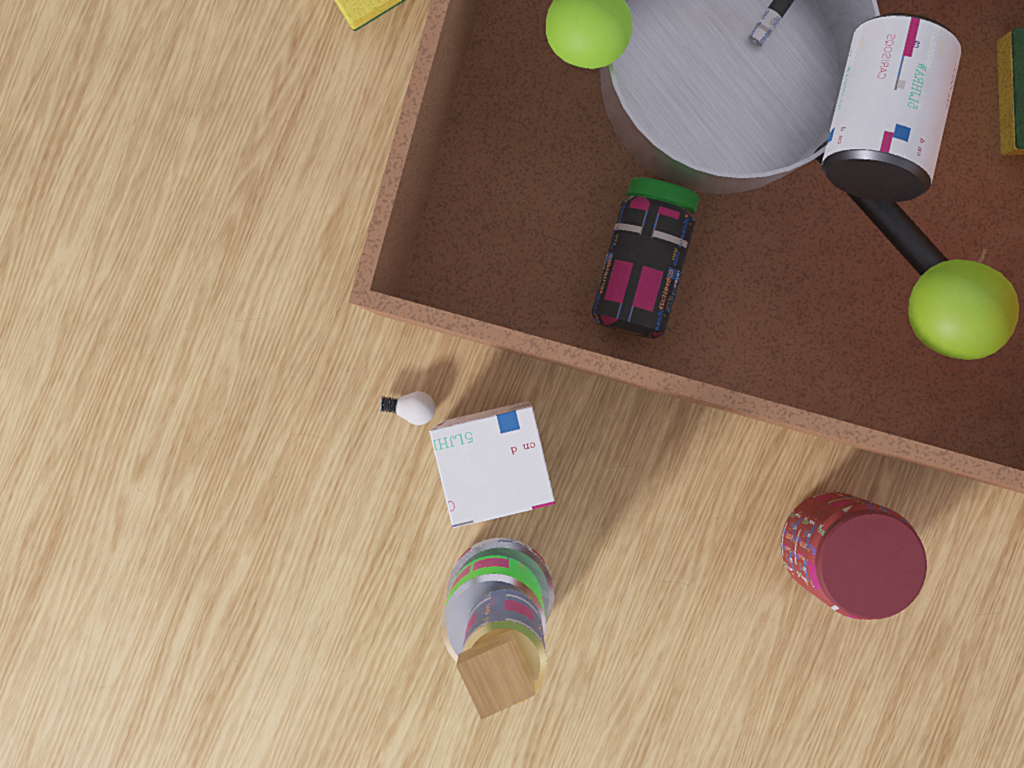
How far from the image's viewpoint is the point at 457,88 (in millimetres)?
1137

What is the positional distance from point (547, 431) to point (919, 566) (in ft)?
1.010

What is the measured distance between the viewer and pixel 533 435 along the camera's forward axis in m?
0.954

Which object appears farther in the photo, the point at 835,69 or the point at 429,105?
the point at 835,69

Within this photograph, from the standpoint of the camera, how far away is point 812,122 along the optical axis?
1.133 m

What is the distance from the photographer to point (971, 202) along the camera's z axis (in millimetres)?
1138

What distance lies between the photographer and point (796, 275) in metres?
1.138

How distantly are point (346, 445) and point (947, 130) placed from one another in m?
0.547

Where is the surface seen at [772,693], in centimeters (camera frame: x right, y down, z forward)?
(21.1, 25.1, 114.4)

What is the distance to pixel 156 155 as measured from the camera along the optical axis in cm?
114.0

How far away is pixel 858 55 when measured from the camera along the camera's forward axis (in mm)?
966

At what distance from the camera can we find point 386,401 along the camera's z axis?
112.4 cm

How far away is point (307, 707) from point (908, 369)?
1.827 ft

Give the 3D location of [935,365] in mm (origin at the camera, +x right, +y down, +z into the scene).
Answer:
(341, -15, 1139)

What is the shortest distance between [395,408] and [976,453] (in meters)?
0.469

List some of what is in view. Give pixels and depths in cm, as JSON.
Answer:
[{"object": "block", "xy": [495, 674], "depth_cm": 82.9}, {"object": "bulb", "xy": [410, 407], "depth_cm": 111.7}]

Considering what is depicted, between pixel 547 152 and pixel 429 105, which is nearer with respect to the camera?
pixel 429 105

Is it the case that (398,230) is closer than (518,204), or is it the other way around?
(398,230)
